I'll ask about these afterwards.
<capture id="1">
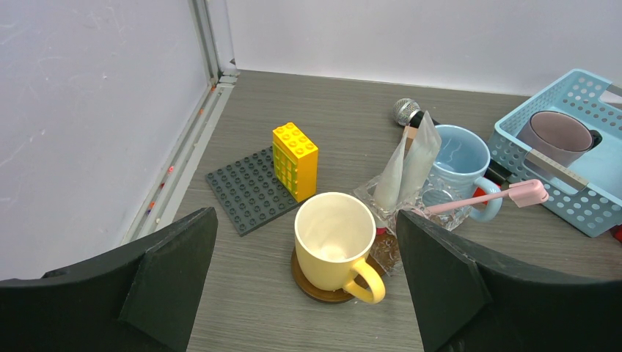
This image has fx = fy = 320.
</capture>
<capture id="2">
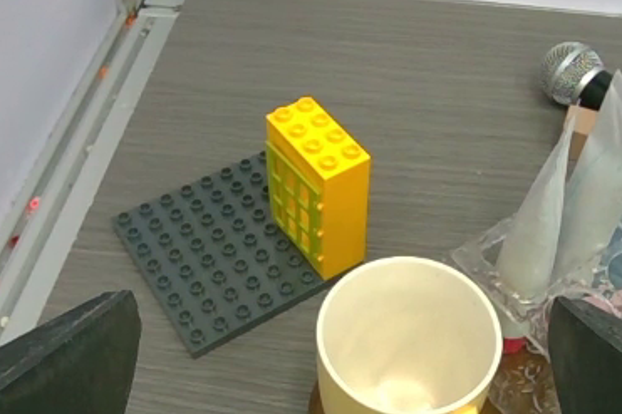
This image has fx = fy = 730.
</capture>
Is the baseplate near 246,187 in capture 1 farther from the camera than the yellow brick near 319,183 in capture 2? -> yes
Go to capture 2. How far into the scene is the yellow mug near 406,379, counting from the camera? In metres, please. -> 0.396 m
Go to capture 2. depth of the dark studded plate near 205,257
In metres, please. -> 0.483 m
